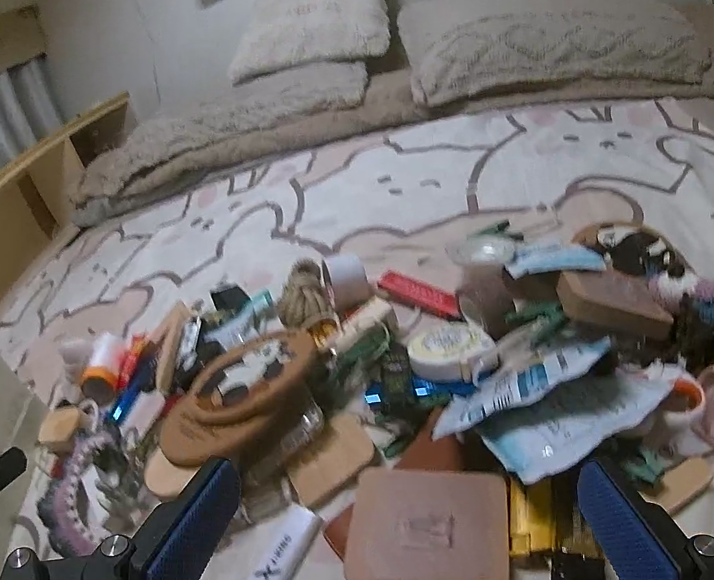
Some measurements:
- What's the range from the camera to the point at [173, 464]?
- Around 21.1cm
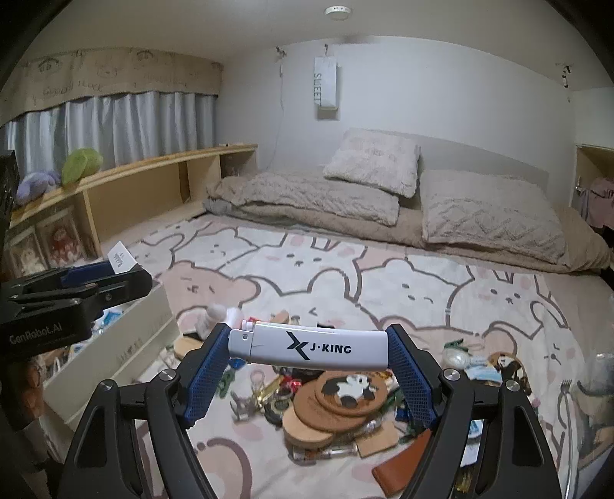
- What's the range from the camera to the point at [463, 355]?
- Around 31.7cm
